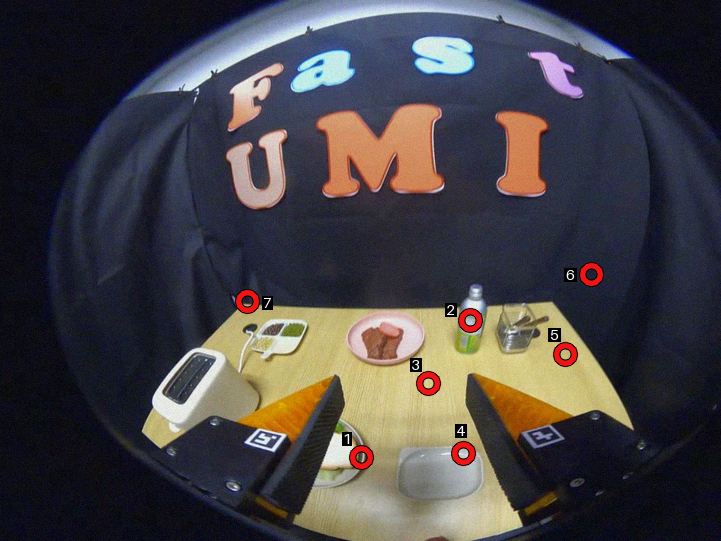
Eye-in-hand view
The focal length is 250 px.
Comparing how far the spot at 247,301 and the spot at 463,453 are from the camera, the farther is the spot at 247,301.
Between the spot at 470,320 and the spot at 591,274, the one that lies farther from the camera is the spot at 591,274.
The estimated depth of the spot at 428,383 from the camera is 46.9 centimetres.
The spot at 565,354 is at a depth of 42.2 centimetres.
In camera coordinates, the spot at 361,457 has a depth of 29.7 centimetres.
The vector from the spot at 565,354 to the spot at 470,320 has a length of 30.1 centimetres.
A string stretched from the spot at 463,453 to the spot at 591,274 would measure 76.0 centimetres.
